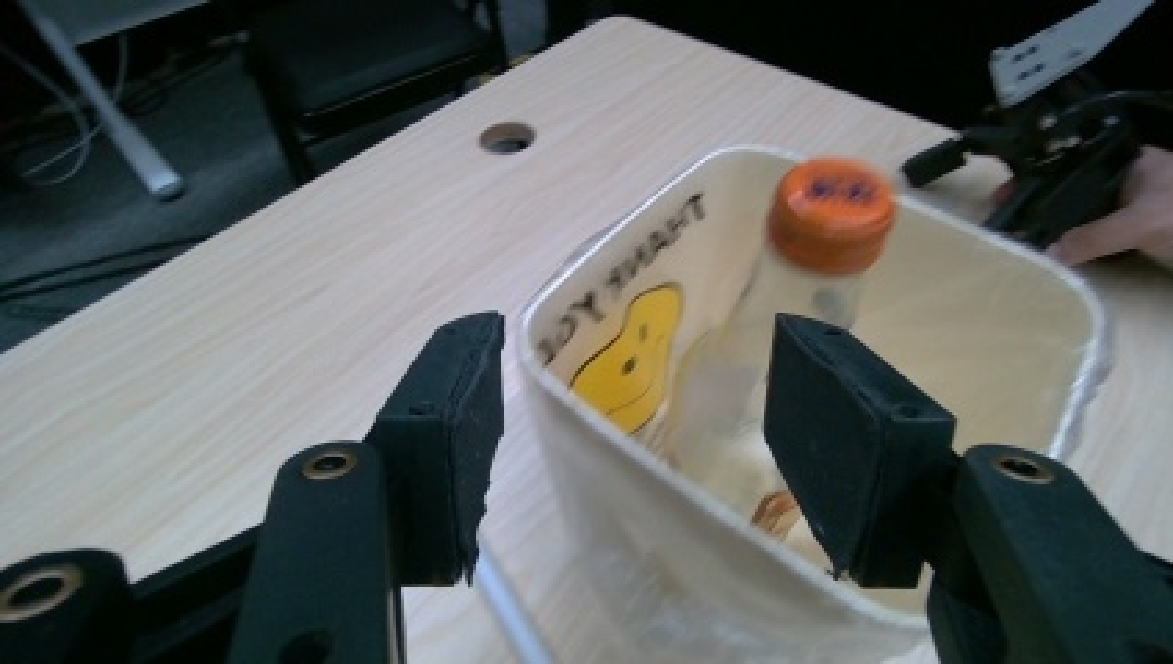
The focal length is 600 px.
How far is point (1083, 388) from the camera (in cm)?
18.3
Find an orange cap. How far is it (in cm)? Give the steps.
Pixel: (834, 211)
Opposite edges: (770, 215), (892, 215)
Span in pixels = 892 − 770 = 122 px
Real span ≈ 2.6 cm
Distance from the camera = focal length × real span ÷ span in pixels = 600 × 2.6 ÷ 122 = 12.8 cm
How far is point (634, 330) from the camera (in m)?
0.270
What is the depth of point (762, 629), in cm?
17.2
